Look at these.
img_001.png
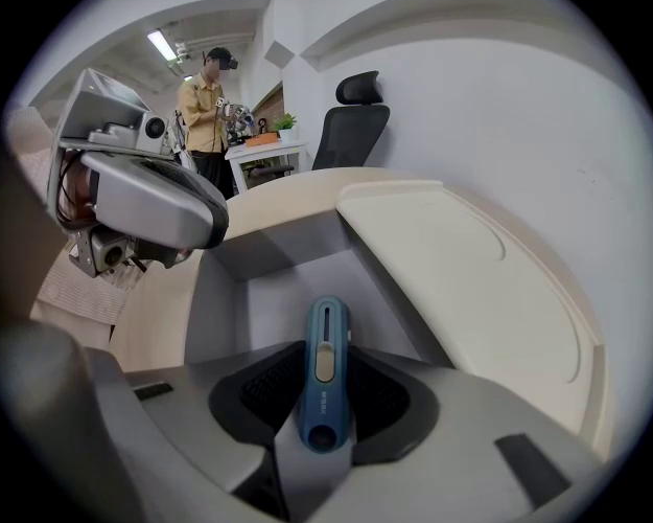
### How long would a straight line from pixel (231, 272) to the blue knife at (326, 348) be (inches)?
4.5

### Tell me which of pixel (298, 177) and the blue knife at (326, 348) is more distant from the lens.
pixel (298, 177)

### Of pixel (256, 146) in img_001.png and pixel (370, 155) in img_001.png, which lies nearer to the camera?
pixel (370, 155) in img_001.png

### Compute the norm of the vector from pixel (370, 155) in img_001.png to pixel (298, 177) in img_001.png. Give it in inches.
25.6

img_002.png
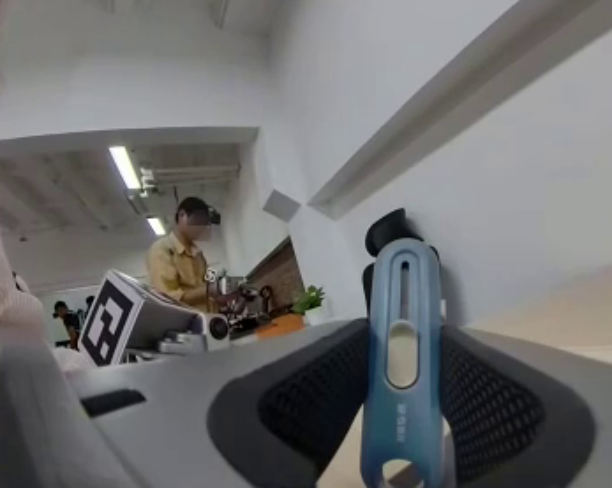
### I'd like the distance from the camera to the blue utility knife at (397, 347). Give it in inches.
4.3

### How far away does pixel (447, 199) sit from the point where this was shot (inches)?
34.9

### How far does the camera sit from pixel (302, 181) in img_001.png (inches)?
15.8

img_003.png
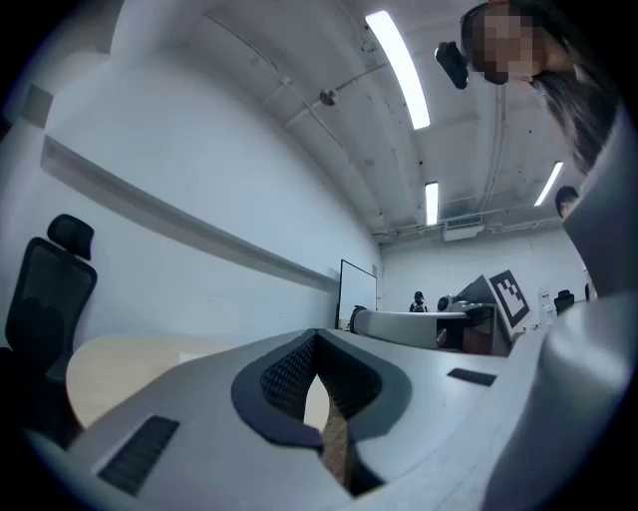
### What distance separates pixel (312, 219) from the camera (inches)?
69.1

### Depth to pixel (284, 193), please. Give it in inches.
56.6

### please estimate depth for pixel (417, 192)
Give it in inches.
102.1

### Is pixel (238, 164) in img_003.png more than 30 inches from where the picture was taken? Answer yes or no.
Yes

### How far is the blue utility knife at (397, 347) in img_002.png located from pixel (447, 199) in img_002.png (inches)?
36.6

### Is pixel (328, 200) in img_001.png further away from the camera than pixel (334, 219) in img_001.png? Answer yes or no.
Yes

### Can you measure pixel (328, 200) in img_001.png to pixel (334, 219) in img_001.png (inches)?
7.6

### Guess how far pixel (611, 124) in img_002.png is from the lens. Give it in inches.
12.6

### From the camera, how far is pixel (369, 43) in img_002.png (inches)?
34.8

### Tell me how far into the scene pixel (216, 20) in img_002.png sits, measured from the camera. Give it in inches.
73.0

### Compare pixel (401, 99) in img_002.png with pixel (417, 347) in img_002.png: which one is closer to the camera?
pixel (417, 347) in img_002.png

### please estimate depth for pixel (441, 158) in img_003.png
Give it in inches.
75.1

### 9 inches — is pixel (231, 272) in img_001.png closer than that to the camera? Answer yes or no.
Yes

